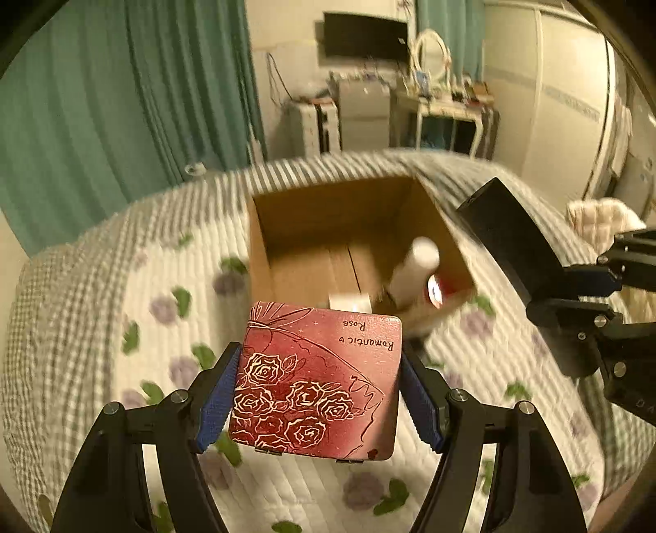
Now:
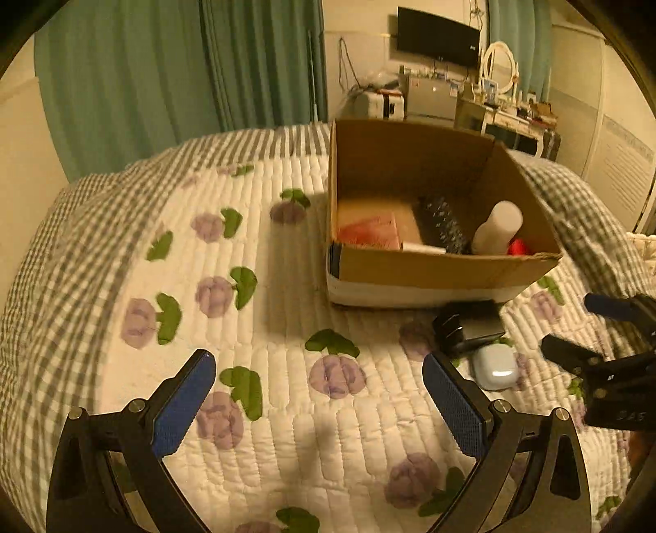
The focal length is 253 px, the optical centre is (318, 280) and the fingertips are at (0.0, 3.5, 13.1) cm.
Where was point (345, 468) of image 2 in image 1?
[309, 488]
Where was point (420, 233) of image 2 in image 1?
[348, 280]
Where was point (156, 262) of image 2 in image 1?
[132, 355]
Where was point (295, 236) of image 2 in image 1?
[238, 306]
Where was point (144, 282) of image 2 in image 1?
[127, 375]
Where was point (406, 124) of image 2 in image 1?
[320, 185]
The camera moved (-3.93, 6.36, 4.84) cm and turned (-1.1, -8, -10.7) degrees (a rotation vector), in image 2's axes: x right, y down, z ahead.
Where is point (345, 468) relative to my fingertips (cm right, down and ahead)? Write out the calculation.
Same point in image 1: (309, 488)
Lens distortion: too large to triangulate
Depth: about 14.1 cm
Right of the camera: about 1.9 cm
Down from the camera: about 13.3 cm
Offset = (right, down, depth) - fingertips = (1.9, 13.3, 14.1) - (0.0, 3.5, 13.1) = (1.9, 9.8, 1.0) cm
Is that point where the fingertips would close? no
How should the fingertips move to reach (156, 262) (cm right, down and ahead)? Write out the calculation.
Same point in image 1: (132, 355)
Lens distortion: too large to triangulate
Depth: about 22.3 cm
Right of the camera: about -16.8 cm
Down from the camera: about -1.8 cm
Offset = (right, down, depth) - fingertips = (-16.8, -1.8, 22.3) - (0.0, 3.5, 13.1) = (-16.8, -5.3, 9.2) cm
Is that point where the fingertips would close? no
